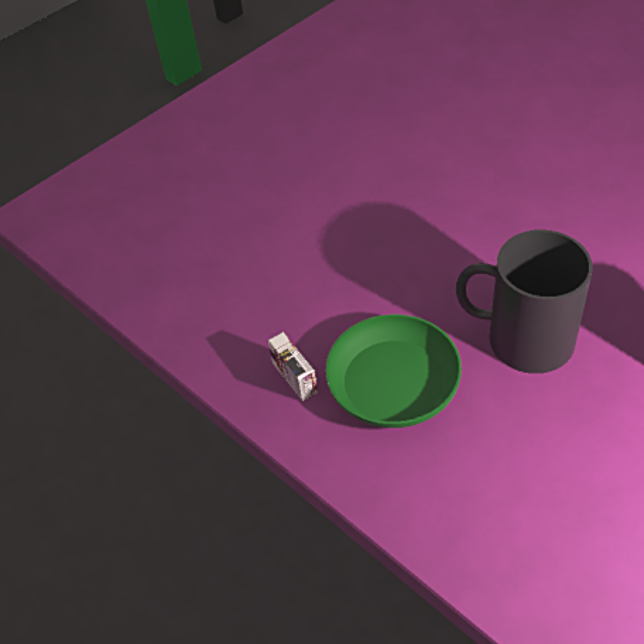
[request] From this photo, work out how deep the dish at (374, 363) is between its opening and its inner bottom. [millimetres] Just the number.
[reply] 22
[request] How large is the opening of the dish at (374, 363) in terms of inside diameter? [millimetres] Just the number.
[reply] 123
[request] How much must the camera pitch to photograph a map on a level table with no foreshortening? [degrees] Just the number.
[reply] 39
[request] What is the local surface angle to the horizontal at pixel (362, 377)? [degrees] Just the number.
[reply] 0
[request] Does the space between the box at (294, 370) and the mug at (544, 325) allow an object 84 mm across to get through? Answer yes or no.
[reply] yes
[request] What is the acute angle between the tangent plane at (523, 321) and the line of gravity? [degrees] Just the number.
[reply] 0
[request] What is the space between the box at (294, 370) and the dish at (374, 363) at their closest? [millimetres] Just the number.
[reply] 10
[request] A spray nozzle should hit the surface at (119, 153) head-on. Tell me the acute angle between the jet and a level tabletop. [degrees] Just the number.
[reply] 90
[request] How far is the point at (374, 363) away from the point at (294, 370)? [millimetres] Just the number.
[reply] 88
